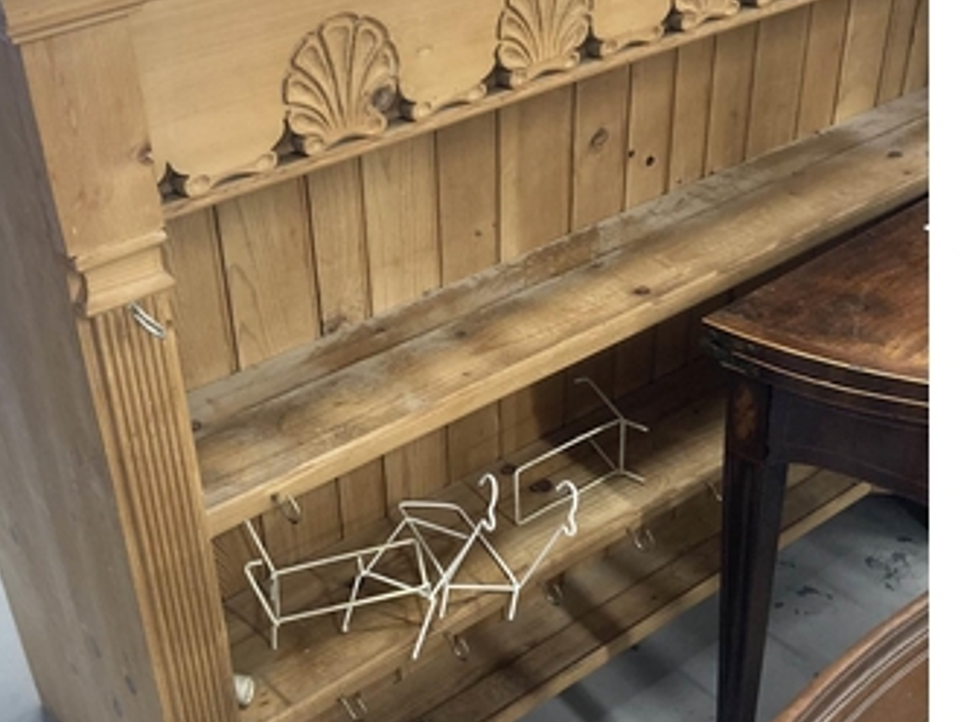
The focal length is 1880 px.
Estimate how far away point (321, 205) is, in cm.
199.7
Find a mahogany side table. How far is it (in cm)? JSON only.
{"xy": [816, 411], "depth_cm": 206.7}
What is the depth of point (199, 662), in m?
1.89
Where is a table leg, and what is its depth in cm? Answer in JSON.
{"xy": [747, 563], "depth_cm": 223.4}
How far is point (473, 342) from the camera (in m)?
2.05
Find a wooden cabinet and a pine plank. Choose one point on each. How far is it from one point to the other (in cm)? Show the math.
Wooden cabinet: pixel (391, 251), depth ≈ 208.4 cm
Pine plank: pixel (554, 310), depth ≈ 209.3 cm
Gap in the image plane ≈ 19.3 cm
Depth gap = 209.3 − 208.4 = 0.9 cm
Distance = √(gap in the image plane² + depth gap²) = √(19.3² + 0.9²) = 19.3 cm
